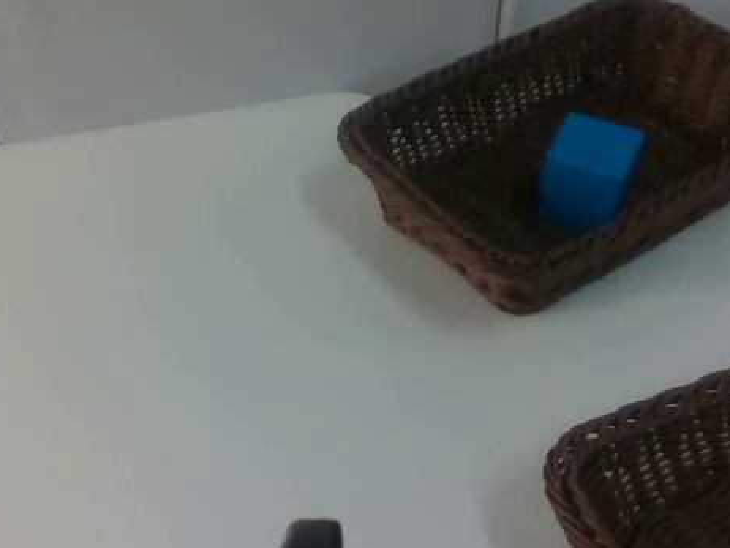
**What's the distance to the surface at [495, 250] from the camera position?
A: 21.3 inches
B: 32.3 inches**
A: 21.3 inches

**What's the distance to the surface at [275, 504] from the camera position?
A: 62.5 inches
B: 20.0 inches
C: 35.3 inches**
B: 20.0 inches

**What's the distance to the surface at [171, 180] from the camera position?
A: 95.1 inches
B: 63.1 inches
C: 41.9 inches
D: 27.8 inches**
D: 27.8 inches

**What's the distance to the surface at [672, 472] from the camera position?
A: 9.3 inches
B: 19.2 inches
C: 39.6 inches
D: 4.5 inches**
B: 19.2 inches

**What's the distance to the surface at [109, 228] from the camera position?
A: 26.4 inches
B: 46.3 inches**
A: 26.4 inches

